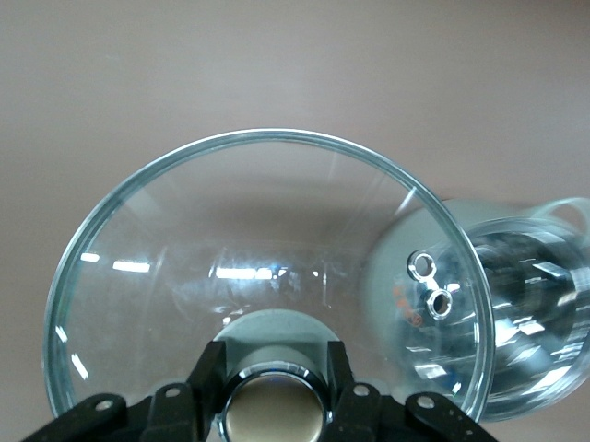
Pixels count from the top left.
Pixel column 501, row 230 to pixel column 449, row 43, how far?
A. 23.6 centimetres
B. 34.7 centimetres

A

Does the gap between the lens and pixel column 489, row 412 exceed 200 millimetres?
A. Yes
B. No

A

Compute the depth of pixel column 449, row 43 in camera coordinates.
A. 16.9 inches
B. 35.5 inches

A

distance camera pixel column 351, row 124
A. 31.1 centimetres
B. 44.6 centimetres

B

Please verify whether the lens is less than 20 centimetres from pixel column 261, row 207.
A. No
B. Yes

A

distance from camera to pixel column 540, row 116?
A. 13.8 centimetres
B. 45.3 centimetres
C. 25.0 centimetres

B

